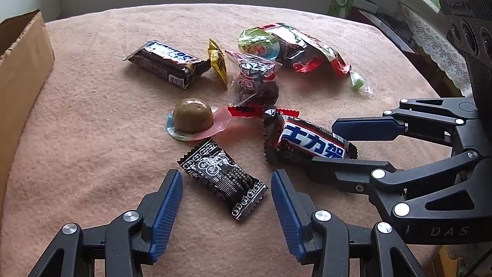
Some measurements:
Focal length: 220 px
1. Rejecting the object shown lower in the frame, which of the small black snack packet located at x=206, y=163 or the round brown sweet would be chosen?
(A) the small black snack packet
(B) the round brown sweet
B
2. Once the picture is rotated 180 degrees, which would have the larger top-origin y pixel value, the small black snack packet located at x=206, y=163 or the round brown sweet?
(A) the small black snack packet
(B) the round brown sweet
B
